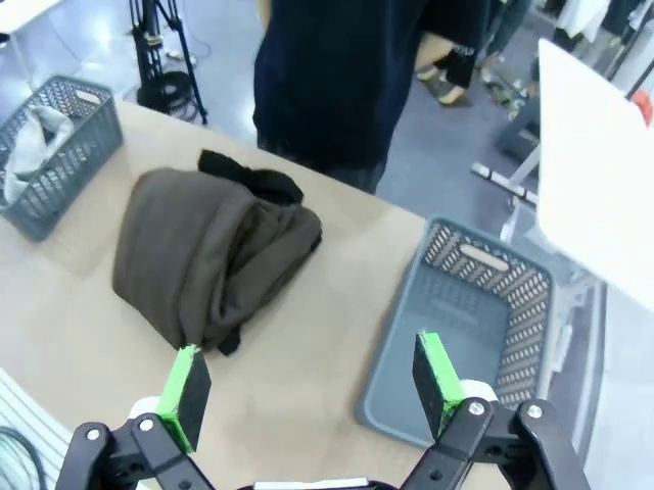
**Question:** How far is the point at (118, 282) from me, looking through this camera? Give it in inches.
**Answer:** Maybe 19.2 in.

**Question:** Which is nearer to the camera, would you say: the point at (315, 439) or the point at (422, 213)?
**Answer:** The point at (315, 439), it seems.

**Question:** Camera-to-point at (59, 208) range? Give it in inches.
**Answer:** Close to 21.8 in.

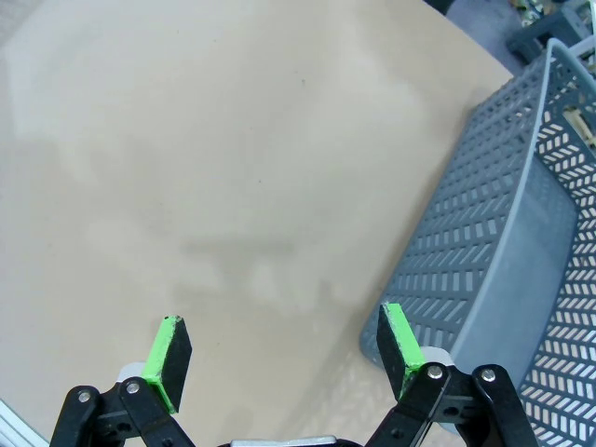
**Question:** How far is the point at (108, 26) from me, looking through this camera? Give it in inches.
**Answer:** Maybe 9.6 in.

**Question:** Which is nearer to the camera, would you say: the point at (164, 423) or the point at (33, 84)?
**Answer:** The point at (164, 423), it seems.

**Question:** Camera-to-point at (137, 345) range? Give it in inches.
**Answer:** Close to 8.8 in.

